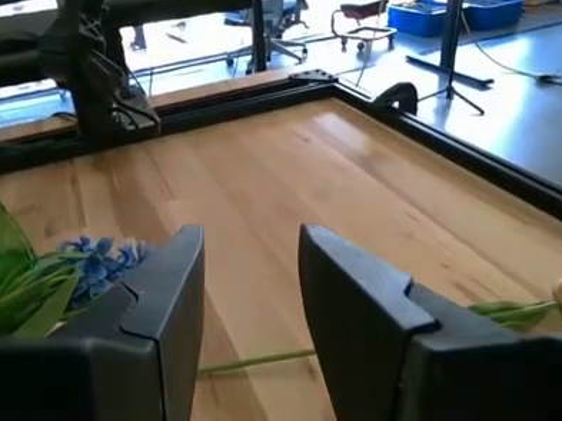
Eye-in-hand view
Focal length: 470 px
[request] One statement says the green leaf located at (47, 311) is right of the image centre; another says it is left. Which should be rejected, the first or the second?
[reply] the first
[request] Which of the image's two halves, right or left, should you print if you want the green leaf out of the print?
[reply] right
